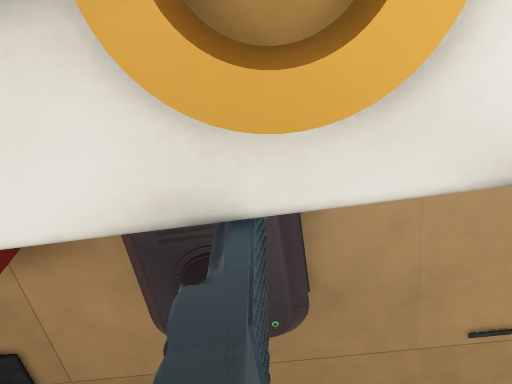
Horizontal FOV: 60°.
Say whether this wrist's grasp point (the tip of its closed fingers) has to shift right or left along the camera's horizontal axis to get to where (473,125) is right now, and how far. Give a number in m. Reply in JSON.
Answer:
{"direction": "right", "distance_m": 0.064}

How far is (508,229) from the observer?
4.011 ft

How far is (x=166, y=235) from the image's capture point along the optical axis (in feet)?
3.30

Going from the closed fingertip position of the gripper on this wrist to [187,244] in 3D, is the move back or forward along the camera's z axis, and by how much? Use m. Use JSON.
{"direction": "forward", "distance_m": 0.815}

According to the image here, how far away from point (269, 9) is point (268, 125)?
3.4 cm

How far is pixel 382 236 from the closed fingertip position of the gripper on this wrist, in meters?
1.10

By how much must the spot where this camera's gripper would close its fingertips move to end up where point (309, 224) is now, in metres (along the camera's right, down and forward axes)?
(0.145, 0.083, 1.021)

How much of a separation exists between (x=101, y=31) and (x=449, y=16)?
0.254 feet

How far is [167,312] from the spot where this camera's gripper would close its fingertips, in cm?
99.1

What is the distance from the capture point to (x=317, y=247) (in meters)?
1.26

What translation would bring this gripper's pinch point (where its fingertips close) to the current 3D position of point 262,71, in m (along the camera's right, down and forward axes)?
(-0.001, -0.034, -0.103)

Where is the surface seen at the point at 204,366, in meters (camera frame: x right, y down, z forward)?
(-0.012, 0.041, 0.105)

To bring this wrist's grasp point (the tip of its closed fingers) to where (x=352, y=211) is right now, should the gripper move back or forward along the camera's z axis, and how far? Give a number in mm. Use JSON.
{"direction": "forward", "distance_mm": 998}

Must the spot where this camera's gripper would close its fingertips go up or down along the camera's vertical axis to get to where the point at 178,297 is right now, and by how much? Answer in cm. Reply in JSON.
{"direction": "down", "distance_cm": 2.4}

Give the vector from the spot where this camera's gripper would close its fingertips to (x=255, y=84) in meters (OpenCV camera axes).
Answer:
(-0.003, -0.032, -0.101)

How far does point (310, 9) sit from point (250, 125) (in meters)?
0.04

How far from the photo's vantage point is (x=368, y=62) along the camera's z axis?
0.10m

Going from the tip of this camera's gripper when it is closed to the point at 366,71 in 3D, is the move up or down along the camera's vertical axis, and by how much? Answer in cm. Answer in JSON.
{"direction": "up", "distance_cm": 3.5}

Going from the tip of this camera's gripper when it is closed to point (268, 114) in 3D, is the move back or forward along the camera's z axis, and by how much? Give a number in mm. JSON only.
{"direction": "back", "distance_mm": 96}

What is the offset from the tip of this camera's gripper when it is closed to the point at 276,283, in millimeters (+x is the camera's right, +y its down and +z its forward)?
(47, 214, 867)
